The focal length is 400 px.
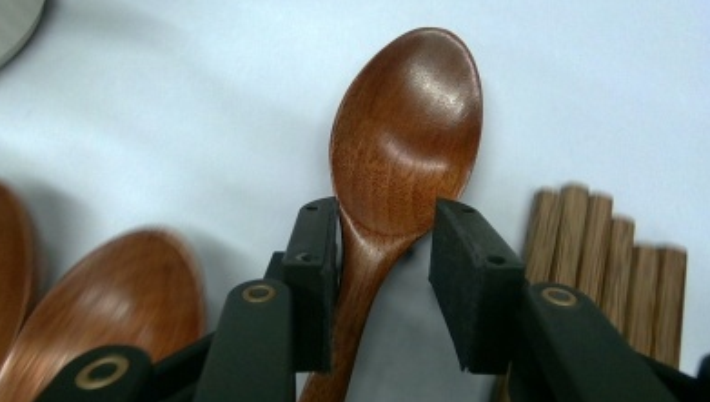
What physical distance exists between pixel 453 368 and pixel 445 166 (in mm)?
53

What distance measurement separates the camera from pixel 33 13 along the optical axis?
5.00 inches

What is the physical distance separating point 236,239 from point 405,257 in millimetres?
49

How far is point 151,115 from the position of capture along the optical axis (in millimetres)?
125

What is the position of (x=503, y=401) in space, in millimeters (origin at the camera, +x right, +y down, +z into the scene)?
(38, 50, 100)

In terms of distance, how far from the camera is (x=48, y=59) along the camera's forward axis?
0.130 m

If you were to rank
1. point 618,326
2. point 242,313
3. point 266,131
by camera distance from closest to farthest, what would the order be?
point 242,313 < point 618,326 < point 266,131

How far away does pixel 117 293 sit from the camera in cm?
9.4

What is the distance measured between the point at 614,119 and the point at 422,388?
0.109m

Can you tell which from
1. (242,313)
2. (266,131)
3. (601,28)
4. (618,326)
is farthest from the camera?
(601,28)

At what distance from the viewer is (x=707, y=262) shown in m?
0.119

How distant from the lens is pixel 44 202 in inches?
4.45

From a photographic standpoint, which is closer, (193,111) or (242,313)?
(242,313)

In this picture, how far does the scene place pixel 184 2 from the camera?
0.468 ft

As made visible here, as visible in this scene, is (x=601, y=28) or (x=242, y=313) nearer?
(x=242, y=313)

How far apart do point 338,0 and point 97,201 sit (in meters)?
0.108

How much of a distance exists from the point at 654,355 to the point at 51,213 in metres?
0.170

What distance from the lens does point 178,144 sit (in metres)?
0.122

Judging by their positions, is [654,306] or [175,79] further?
[175,79]

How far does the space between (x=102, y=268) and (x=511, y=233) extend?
0.110m

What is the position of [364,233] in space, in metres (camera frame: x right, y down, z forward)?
(0.002, 0.008, 0.092)

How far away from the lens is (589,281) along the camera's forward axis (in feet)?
0.357

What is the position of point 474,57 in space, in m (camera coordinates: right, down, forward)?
(0.043, -0.051, 0.141)
